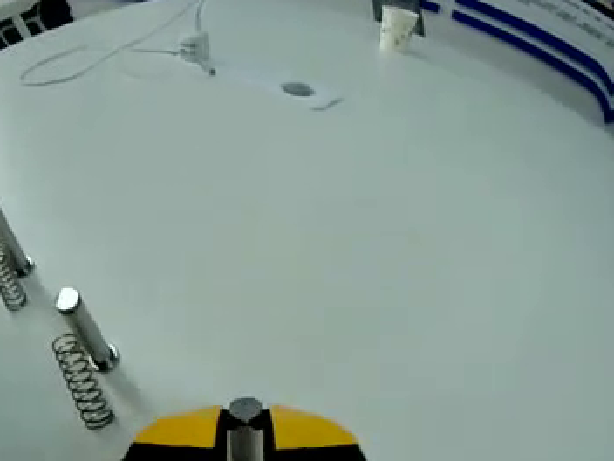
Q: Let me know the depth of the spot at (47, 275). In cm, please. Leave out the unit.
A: 18.8
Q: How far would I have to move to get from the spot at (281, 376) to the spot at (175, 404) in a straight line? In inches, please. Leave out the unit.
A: 2.1
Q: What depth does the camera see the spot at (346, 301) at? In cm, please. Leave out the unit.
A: 21.4
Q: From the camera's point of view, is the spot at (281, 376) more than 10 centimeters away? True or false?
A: True
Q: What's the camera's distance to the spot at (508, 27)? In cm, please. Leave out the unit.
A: 145.0
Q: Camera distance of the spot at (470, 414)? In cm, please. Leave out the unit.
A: 17.1
